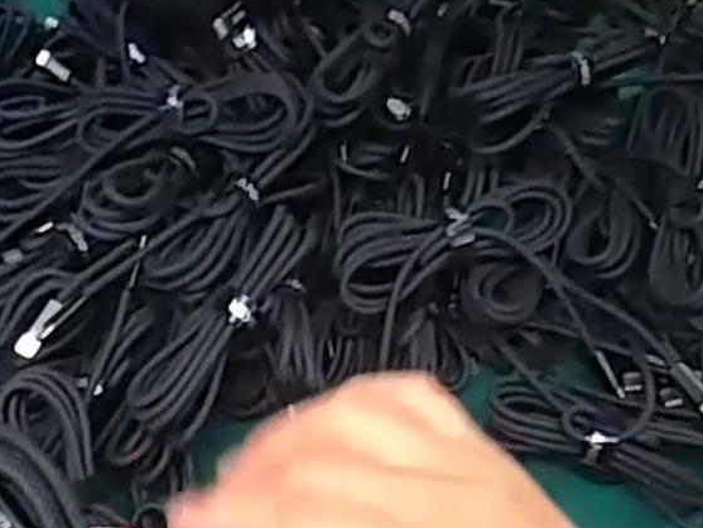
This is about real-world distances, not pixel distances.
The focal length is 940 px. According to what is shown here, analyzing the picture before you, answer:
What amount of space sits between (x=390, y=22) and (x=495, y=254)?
0.122 m

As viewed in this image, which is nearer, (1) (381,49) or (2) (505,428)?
(2) (505,428)

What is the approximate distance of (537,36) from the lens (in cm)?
53.4

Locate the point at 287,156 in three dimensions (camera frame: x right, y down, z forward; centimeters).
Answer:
(-2.9, -4.7, 43.0)

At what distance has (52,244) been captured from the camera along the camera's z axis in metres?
0.435

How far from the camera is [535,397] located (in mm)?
415

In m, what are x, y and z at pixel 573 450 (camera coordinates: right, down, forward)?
(0.093, 0.079, 0.397)

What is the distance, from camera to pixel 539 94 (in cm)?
45.1

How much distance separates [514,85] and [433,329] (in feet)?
0.396

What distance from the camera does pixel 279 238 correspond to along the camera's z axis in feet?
1.298

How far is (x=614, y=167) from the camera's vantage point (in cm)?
47.2

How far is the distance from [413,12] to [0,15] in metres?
0.238

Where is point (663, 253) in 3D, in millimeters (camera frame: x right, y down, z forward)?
(137, -4, 430)

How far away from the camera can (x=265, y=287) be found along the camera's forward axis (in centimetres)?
39.0

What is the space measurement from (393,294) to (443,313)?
0.035m

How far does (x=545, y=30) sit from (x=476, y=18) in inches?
1.92

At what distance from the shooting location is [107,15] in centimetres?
51.3

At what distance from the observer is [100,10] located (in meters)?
0.516

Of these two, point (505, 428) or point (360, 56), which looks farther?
point (360, 56)

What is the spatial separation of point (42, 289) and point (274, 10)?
0.571 feet
